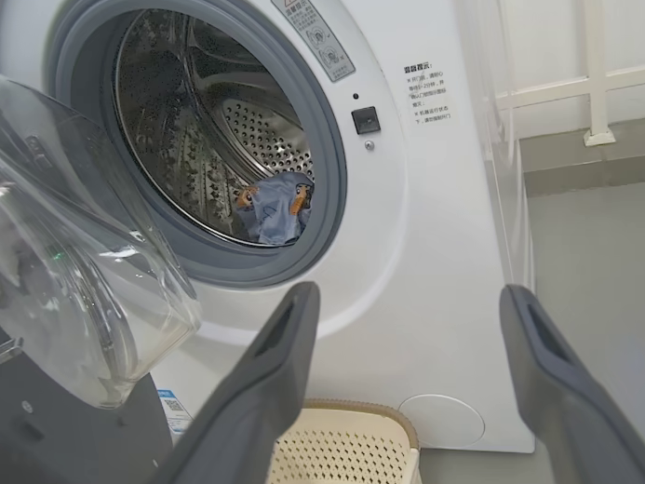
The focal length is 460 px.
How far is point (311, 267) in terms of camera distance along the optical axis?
0.506 m

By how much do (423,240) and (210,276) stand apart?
0.272 metres

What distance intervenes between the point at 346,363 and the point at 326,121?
11.00 inches

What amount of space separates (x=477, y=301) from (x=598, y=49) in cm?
82.3

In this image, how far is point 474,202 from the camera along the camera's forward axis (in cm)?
37.2

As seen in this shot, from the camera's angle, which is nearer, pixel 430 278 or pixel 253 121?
pixel 430 278

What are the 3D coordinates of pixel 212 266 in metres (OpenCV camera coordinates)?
(-0.126, 0.029, 0.566)

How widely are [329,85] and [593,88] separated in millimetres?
881

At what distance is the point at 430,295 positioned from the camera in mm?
440

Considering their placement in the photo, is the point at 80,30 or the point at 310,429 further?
the point at 310,429

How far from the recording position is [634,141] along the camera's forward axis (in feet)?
3.316

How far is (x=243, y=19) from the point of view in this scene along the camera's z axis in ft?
1.232

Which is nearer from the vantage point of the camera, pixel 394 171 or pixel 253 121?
pixel 394 171

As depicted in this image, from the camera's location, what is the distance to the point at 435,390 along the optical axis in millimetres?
508

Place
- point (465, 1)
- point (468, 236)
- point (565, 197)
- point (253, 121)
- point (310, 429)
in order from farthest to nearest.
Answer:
point (565, 197) → point (253, 121) → point (310, 429) → point (468, 236) → point (465, 1)

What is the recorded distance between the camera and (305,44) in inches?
14.60

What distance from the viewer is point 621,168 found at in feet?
3.233

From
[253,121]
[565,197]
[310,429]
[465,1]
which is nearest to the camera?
[465,1]

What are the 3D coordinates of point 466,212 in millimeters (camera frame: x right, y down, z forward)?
(123, -25, 380)

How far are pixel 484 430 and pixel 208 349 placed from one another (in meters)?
0.349

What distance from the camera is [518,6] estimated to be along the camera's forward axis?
0.923 metres

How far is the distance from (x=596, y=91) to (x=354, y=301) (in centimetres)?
86.9

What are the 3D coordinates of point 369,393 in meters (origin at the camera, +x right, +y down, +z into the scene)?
(0.057, 0.179, 0.547)
